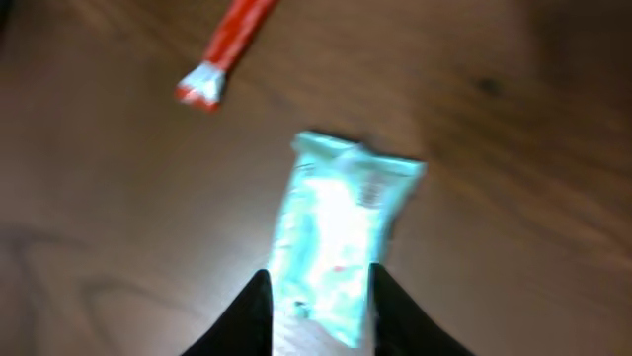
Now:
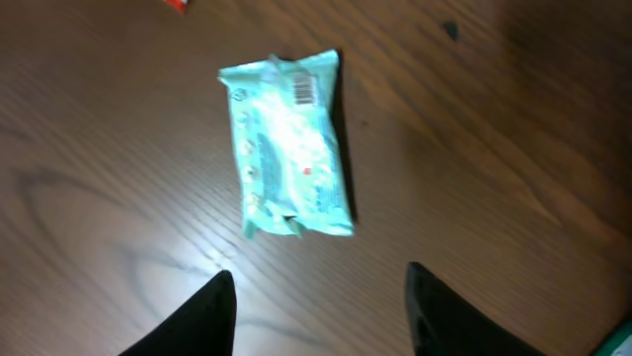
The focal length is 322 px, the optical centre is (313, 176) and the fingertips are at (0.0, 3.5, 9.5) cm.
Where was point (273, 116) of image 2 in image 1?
[328, 204]
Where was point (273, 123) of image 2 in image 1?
[325, 210]
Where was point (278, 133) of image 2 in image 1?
[326, 223]
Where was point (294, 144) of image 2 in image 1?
[338, 240]
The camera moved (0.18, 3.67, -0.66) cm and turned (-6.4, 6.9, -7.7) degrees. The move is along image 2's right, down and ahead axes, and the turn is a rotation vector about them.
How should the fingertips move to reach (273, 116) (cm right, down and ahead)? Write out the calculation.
Match in image 1: (328, 204)
Lens distortion: small
Corrected for the turn = (328, 204) rotated by (6.4, -6.9, 7.7) degrees = (288, 167)
Shift in y = 167 - 116 = 51 px
Pixels from centre = 167 - 176 = -9 px
Depth = (focal length × move down - pixels from centre × move ahead) / shift = (322 × 3.67 - (-9) × (-0.66)) / 51 = (1181.74 - 5.94) / 51 = 1175.8 / 51 = 23.1 cm
Right of the camera = (x - centre x) × depth / focal length = (273 - 313) × 23.1 / 322 = -2.9 cm
Down from the camera = (y - centre y) × depth / focal length = (116 - 176) × 23.1 / 322 = -4.3 cm
Offset = (right, down, depth) - fingertips = (-2.9, -4.3, 23.1) - (0.0, 3.5, 9.5) = (-2.9, -7.8, 13.6) cm
Would the fingertips close on that exact spot? no
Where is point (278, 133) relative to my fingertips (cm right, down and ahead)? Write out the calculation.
Match in image 1: (326, 223)
Lens distortion: small
Corrected for the turn = (326, 223) rotated by (6.4, -6.9, 7.7) degrees = (283, 186)
Shift in y = 186 - 133 = 53 px
Pixels from centre = 186 - 176 = 10 px
Depth = (focal length × move down - pixels from centre × move ahead) / shift = (322 × 3.67 - 10 × (-0.66)) / 53 = (1181.74 - (-6.6)) / 53 = 1188.34 / 53 = 22.4 cm
Right of the camera = (x - centre x) × depth / focal length = (278 - 313) × 22.4 / 322 = -2.4 cm
Down from the camera = (y - centre y) × depth / focal length = (133 - 176) × 22.4 / 322 = -3.0 cm
Offset = (right, down, depth) - fingertips = (-2.4, -3.0, 22.4) - (0.0, 3.5, 9.5) = (-2.4, -6.5, 12.9) cm
Would the fingertips close on that exact spot? no
